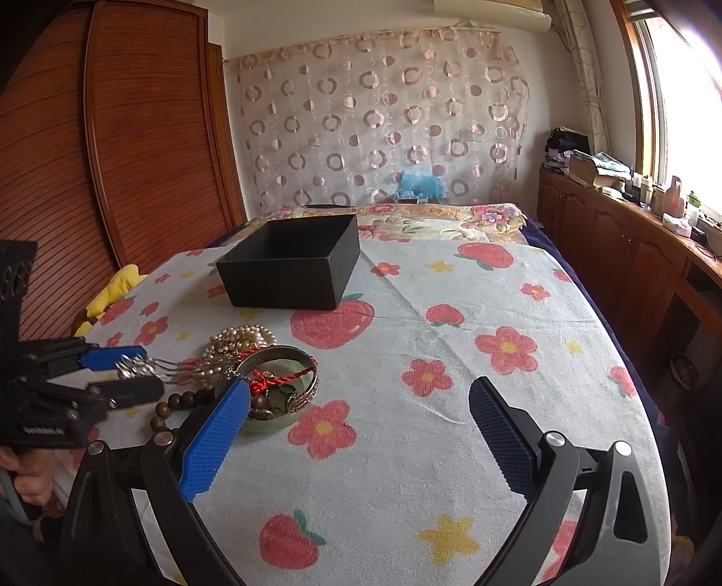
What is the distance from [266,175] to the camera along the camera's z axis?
2.078 m

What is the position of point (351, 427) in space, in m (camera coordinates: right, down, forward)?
(-0.005, 0.078, 0.164)

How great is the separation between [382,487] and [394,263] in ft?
0.859

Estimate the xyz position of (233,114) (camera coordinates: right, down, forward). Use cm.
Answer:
(-107.2, -161.2, 177.2)

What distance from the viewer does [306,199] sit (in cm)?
216.4

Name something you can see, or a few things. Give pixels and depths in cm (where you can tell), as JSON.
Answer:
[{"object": "black box", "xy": [293, 266], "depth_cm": 24.7}, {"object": "wooden wardrobe", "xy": [113, 158]}, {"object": "bangles", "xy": [280, 374]}, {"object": "comb", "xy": [136, 363], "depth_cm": 16.1}]

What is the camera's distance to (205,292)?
0.331 metres

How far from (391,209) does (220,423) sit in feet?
4.685

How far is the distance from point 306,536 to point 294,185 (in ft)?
7.689

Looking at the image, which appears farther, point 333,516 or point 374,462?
point 374,462

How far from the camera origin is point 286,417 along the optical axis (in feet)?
0.522

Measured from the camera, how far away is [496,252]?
1.127 ft

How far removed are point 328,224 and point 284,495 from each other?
0.304 metres

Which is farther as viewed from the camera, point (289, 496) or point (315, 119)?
point (315, 119)

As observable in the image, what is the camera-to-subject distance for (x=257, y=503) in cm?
12.1

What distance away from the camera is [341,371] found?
0.671ft

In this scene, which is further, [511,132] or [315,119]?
[315,119]

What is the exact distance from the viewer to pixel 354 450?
0.151 metres
